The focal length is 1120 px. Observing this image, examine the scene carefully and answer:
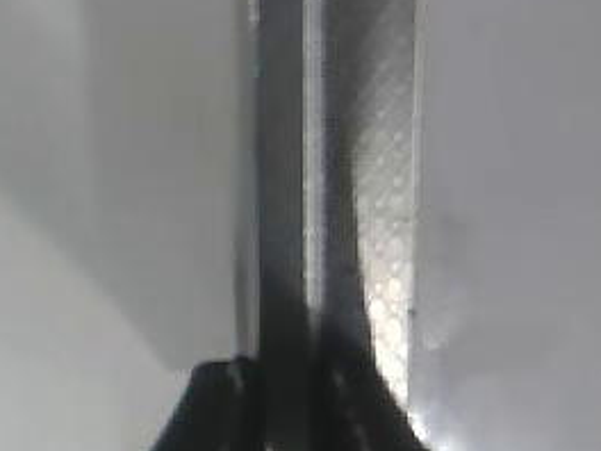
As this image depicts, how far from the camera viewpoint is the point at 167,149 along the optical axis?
4.78 inches

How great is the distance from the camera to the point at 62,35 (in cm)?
11.3

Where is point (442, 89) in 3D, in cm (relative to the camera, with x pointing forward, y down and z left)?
(12.1, -1.5, -1.5)

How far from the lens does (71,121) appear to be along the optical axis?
118mm

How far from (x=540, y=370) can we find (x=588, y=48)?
0.04 m

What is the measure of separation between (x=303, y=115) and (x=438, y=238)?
2.4 centimetres

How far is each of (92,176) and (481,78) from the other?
0.04m

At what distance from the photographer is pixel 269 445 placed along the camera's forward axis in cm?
13.3

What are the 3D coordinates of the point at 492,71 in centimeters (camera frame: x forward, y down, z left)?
(12.1, -1.7, -2.1)

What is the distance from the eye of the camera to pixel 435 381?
0.14 meters

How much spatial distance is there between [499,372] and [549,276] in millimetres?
14

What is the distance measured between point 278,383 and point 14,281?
3.2 centimetres

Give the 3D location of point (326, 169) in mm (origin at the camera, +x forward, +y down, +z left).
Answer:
(120, -6, -3)

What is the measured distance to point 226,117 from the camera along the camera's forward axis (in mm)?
121

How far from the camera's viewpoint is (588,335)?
0.458 feet

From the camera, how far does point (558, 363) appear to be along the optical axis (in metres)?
0.14

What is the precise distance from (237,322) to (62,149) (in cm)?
3.0

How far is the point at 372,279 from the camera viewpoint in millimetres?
128
